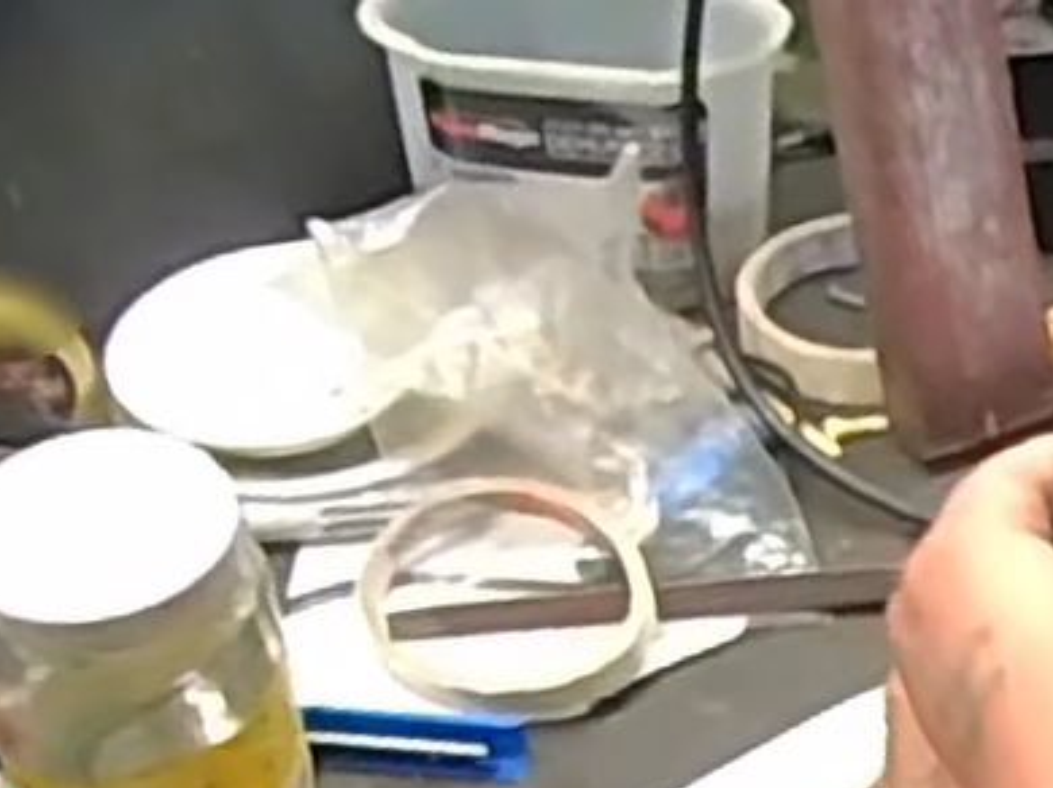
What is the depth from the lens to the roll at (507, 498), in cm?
59.7
